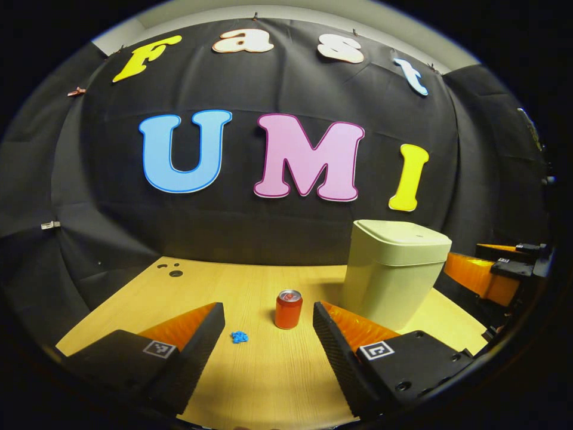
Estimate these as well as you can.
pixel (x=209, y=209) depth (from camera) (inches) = 25.3
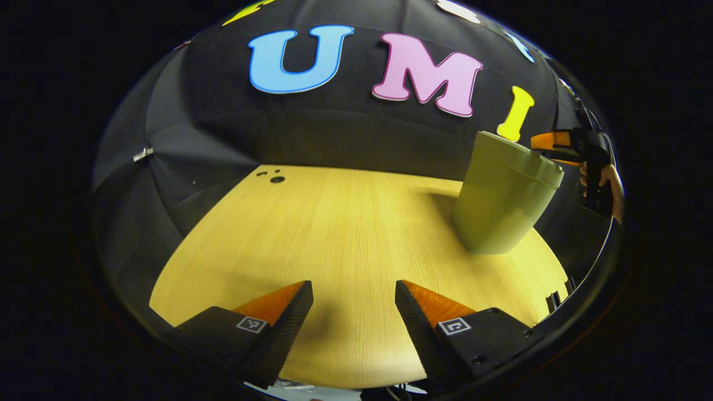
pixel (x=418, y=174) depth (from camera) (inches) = 28.2
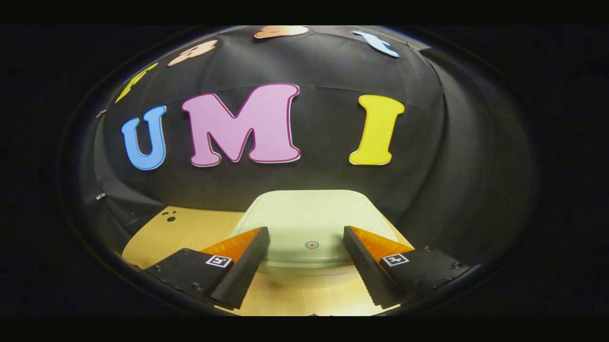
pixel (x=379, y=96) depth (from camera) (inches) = 11.8
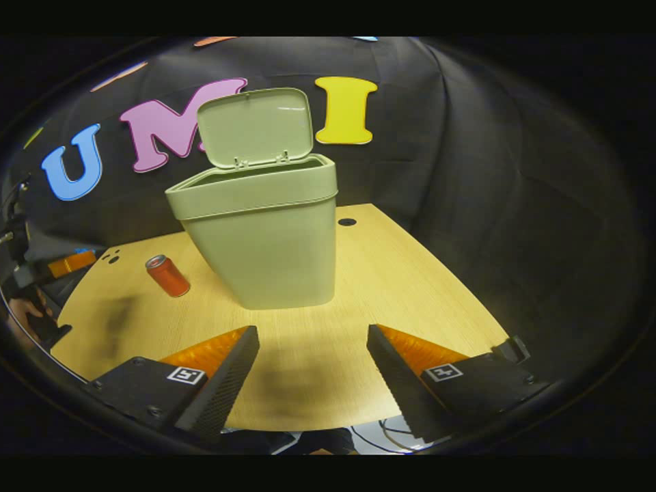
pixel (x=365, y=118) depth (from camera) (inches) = 18.2
